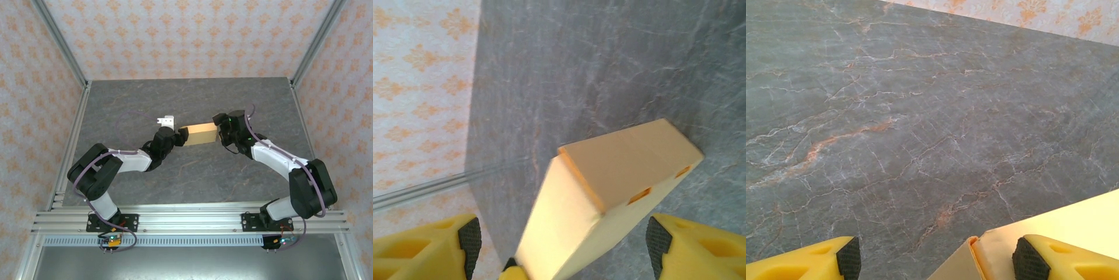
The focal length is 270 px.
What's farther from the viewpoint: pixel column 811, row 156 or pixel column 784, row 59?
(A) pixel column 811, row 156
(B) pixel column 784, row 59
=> B
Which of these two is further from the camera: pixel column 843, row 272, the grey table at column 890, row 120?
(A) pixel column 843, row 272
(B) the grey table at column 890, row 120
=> B
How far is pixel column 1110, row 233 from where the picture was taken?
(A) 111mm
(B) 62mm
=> A
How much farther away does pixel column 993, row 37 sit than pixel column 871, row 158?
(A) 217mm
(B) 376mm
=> A
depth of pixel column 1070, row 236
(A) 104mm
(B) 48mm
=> A
